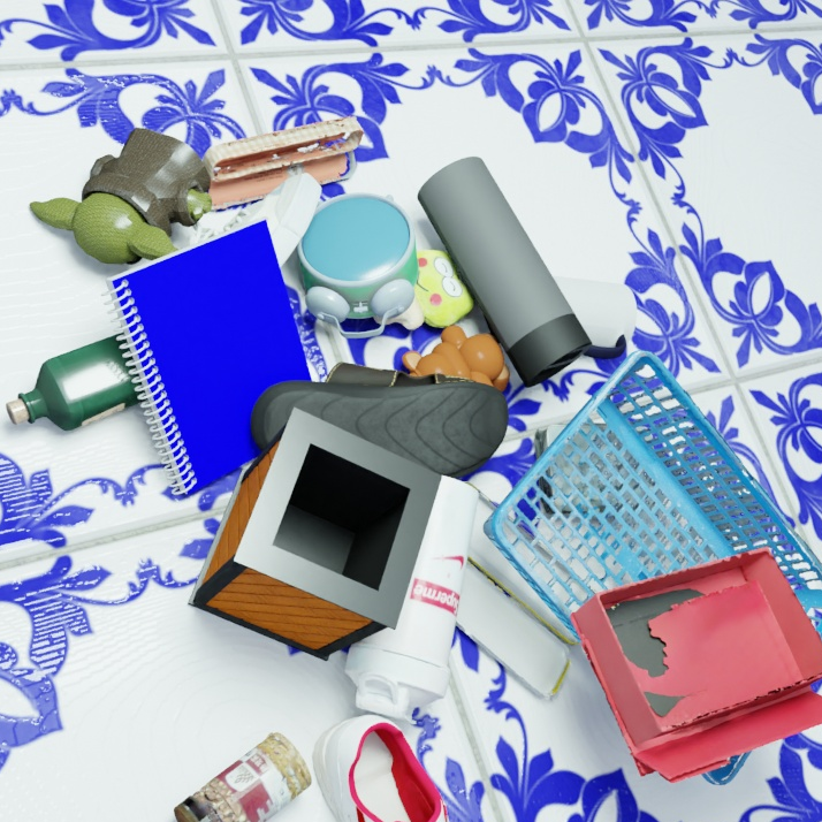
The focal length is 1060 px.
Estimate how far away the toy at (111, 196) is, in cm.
102.5
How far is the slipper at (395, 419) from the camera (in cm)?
104.2
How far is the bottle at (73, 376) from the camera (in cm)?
95.2
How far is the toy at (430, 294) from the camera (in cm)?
113.6
